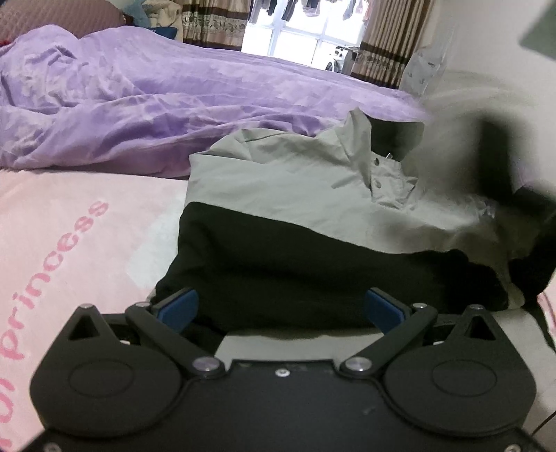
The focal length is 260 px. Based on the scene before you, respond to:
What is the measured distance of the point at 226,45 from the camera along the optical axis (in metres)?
1.675

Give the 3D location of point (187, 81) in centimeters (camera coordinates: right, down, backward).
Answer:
(-19.3, -28.8, -42.4)

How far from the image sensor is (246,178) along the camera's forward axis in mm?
290

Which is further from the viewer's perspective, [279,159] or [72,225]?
[279,159]

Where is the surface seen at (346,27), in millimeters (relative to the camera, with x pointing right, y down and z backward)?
(823, -2683, -2621)

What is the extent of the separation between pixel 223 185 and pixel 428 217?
295 mm

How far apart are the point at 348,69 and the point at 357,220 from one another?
2.523m

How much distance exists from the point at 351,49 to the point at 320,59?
101.5 cm

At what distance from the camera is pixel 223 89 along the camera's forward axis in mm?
435

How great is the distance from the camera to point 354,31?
2.598 m

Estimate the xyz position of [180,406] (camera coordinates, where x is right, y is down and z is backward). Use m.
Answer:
(-0.022, 0.038, -0.043)

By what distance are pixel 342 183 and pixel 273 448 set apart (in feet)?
1.100

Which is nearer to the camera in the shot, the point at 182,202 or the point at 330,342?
the point at 330,342

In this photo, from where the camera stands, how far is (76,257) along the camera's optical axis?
7.53 inches

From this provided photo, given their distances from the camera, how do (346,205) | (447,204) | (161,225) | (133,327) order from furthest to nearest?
1. (447,204)
2. (346,205)
3. (161,225)
4. (133,327)

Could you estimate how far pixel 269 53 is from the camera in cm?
307.0

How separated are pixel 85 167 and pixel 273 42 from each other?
3.701 meters

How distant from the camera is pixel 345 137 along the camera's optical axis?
356mm

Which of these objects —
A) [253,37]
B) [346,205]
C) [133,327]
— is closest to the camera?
[133,327]

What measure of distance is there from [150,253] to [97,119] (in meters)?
0.225

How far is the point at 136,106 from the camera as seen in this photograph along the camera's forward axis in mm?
302

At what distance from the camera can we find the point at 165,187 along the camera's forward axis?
0.964ft

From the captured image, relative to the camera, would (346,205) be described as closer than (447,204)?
Yes
